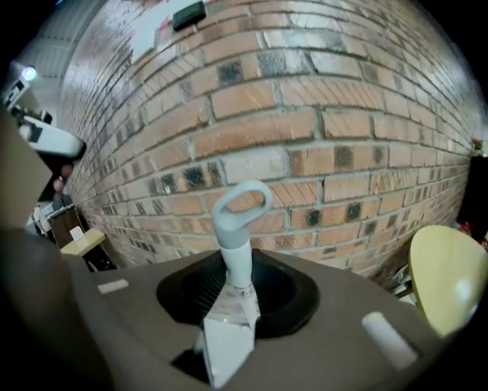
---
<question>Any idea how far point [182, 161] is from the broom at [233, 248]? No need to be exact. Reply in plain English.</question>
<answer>The straight-line distance between point [182, 161] and the broom at [233, 248] is 9 inches.</answer>
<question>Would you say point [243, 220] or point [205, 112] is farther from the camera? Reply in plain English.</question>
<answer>Of point [243, 220] and point [205, 112], the more remote from the camera is point [205, 112].</answer>
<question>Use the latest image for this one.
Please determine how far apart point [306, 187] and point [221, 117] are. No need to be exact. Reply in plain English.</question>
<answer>A string stretched from point [306, 187] to point [221, 117] would measure 8 inches.</answer>
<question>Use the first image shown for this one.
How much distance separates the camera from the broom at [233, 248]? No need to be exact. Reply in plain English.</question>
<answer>Seen from the camera, the broom at [233, 248] lies at a depth of 3 inches.</answer>
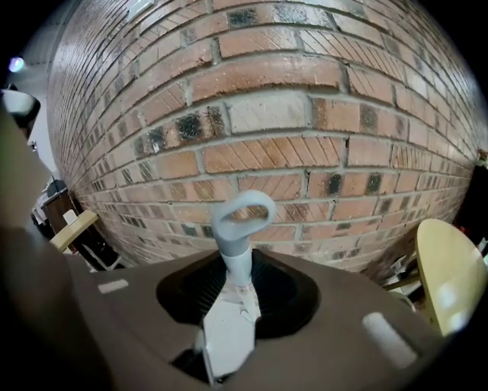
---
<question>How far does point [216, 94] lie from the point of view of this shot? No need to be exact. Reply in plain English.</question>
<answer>Point [216, 94] is at a depth of 5 inches.</answer>
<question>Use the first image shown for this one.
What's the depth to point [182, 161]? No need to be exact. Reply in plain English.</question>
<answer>From where the picture was taken, point [182, 161] is about 9 inches away.</answer>
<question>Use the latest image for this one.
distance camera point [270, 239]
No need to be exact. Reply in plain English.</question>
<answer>The range from the camera to point [270, 239] is 10 inches.</answer>
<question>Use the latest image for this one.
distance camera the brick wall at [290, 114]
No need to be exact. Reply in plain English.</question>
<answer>The range from the camera to the brick wall at [290, 114] is 6 inches.</answer>
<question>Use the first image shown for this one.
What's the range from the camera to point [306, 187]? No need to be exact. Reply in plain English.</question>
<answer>Point [306, 187] lies at roughly 8 inches from the camera.</answer>
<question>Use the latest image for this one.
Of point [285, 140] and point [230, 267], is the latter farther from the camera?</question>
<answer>no</answer>
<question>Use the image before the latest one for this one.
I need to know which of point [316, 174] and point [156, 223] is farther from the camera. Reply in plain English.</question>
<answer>Between point [156, 223] and point [316, 174], the one that lies farther from the camera is point [156, 223].</answer>
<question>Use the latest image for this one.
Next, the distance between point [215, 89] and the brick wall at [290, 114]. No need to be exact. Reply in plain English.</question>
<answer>A string stretched from point [215, 89] to the brick wall at [290, 114] would measure 5 inches.</answer>
